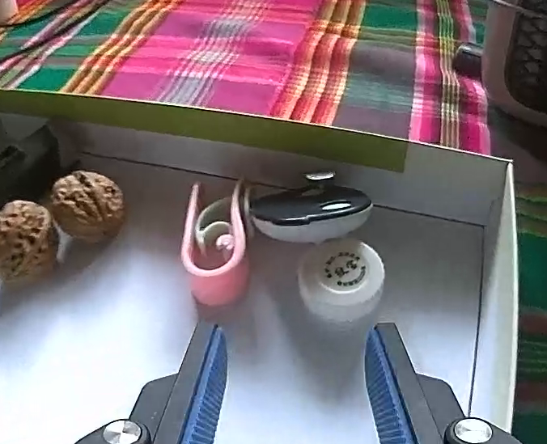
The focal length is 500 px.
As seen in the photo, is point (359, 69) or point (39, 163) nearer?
point (39, 163)

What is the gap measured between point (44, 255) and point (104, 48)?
174 millimetres

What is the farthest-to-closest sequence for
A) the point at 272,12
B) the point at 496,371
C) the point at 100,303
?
the point at 272,12, the point at 100,303, the point at 496,371

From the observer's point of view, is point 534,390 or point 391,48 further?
point 391,48

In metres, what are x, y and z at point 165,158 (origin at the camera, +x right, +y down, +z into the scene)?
(-0.046, -0.027, 0.208)

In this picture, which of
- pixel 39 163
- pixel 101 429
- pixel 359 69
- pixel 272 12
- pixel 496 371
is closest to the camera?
pixel 101 429

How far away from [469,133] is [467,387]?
0.129 metres

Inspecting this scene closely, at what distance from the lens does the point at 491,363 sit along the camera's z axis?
0.129 meters

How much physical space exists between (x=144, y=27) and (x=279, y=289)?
0.222 meters

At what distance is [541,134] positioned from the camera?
0.218 metres

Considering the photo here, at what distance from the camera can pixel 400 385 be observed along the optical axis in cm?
9.1

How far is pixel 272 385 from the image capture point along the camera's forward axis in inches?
5.88

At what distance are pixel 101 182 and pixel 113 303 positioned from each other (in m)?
0.047

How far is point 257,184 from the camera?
0.201m

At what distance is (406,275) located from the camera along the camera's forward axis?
0.171 m

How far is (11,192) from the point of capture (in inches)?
7.47

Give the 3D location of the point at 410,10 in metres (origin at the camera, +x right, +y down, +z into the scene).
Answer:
(0.094, -0.146, 0.313)

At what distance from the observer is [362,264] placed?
154 millimetres

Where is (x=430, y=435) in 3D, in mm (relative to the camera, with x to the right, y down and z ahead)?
(26, 36, 76)

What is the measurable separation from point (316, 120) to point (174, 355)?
0.130 metres

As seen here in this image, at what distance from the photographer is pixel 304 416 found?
0.142 metres

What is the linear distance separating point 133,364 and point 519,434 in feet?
0.415

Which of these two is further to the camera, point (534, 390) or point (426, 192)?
point (426, 192)
